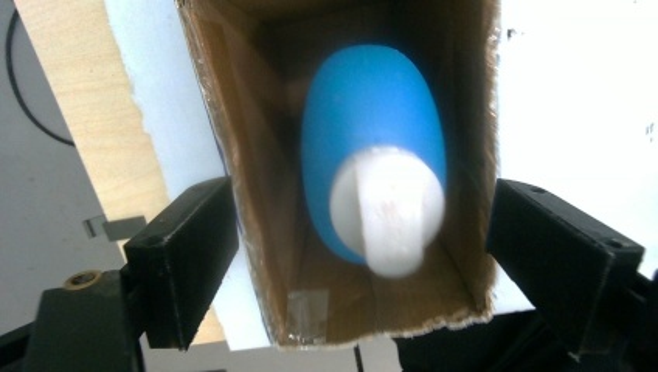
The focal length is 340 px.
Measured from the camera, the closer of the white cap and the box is the white cap.
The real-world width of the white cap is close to 31 mm.
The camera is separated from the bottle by 96 mm.
